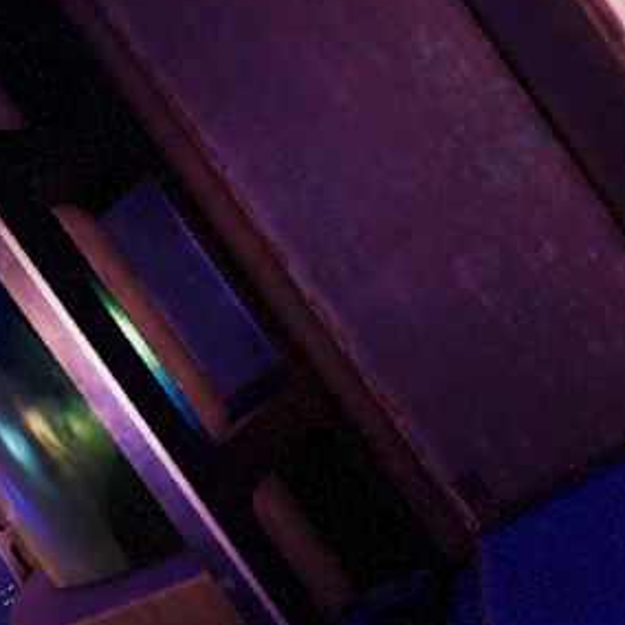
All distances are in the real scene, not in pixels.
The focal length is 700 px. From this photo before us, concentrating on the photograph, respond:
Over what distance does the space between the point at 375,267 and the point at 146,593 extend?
1.04 meters

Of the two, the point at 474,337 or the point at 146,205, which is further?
the point at 146,205

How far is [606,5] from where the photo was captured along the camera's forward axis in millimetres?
567

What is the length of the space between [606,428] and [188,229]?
745 millimetres

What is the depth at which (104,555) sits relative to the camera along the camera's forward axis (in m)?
2.08

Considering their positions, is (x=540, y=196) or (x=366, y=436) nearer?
(x=540, y=196)

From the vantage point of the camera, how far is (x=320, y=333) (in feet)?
4.10

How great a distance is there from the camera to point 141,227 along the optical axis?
125 cm

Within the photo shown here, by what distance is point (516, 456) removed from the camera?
3.53ft

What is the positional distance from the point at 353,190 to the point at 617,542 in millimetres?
608

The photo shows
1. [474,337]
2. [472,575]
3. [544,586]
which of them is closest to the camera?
[544,586]

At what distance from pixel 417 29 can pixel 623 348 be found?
1.80 ft

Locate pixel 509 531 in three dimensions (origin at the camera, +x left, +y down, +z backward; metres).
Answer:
(-0.30, 0.33, -1.07)

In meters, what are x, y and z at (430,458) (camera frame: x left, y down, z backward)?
(-0.19, 0.23, -1.11)

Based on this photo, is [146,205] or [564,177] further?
[146,205]

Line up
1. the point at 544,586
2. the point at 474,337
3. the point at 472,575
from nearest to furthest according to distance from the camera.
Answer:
1. the point at 544,586
2. the point at 474,337
3. the point at 472,575

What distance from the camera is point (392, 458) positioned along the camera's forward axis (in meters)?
1.27

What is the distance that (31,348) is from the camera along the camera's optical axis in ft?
6.11

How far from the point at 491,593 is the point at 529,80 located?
0.71 meters

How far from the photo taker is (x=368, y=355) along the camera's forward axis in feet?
3.61

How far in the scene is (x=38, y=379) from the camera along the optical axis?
1902mm

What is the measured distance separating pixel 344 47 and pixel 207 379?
670mm

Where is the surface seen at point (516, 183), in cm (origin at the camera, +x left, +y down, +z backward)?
(-30, -19, -100)
